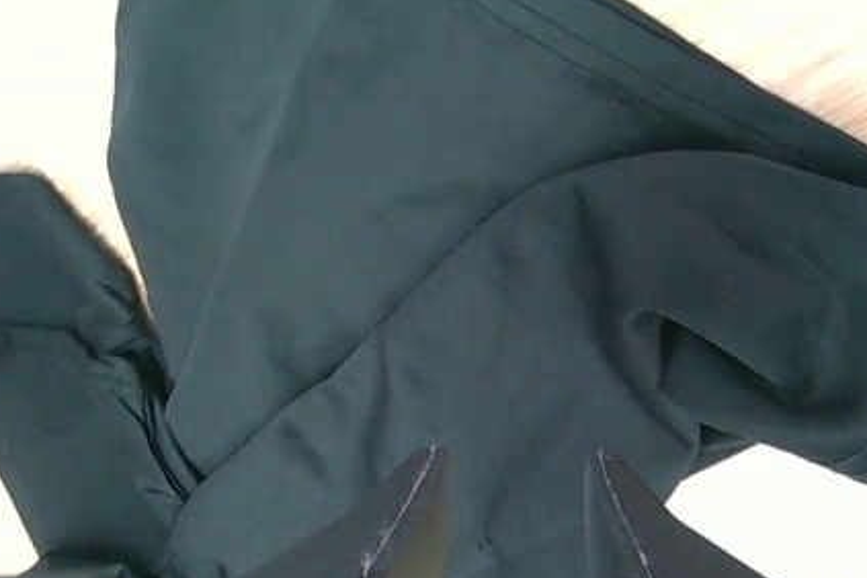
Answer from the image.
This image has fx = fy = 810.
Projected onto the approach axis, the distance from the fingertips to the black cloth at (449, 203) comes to 13.3 centimeters.
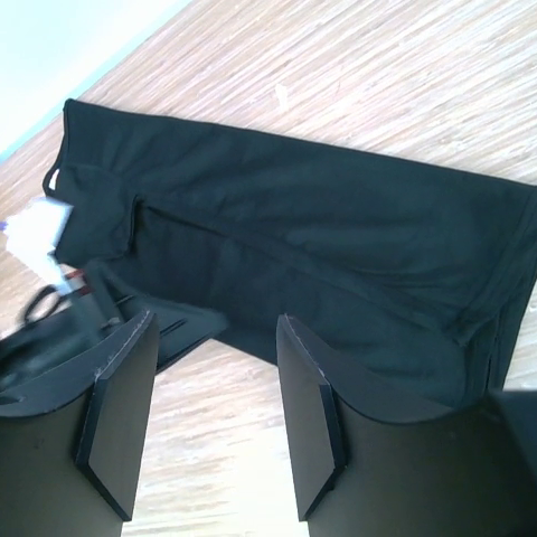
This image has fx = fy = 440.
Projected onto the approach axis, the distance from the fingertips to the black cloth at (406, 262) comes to 15.2 centimeters.
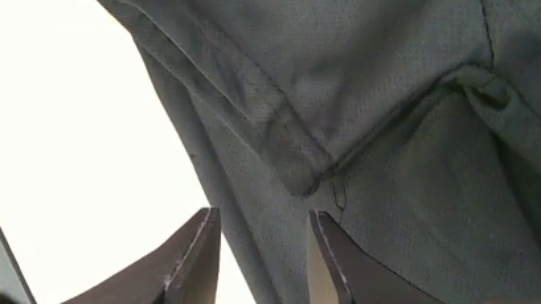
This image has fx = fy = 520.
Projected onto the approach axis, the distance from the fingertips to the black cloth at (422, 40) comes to 4.0 centimeters.
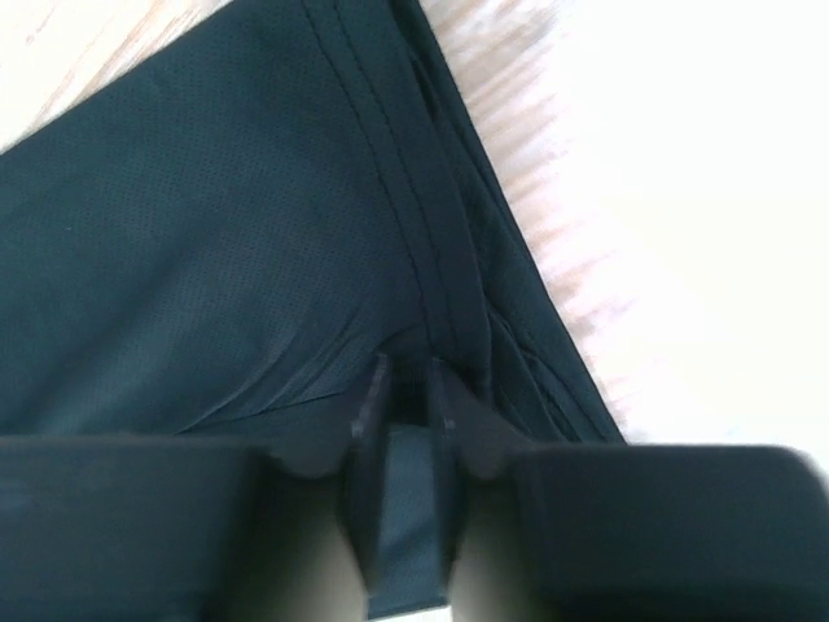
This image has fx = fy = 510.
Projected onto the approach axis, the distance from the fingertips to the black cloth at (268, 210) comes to 3.4 centimeters.
